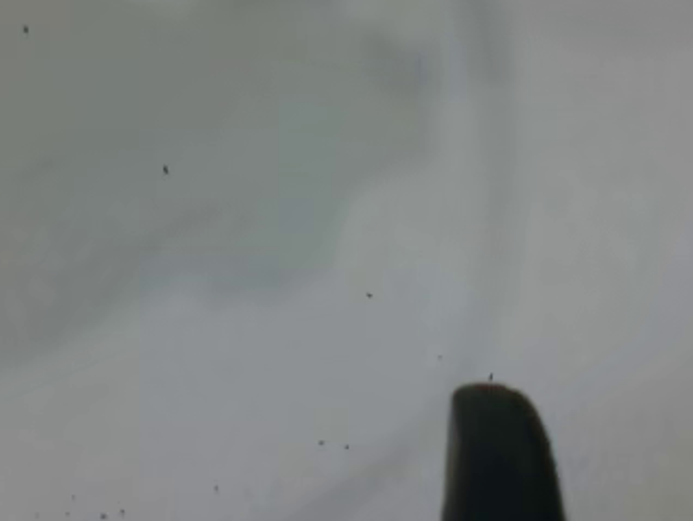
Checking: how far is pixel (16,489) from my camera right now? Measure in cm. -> 22.6 cm.
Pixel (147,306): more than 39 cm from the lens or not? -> No.
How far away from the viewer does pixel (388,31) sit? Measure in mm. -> 221 mm.
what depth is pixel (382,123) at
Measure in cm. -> 22.7 cm.
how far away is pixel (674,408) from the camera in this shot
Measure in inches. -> 10.9 in.
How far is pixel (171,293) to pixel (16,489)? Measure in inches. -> 1.7 in.
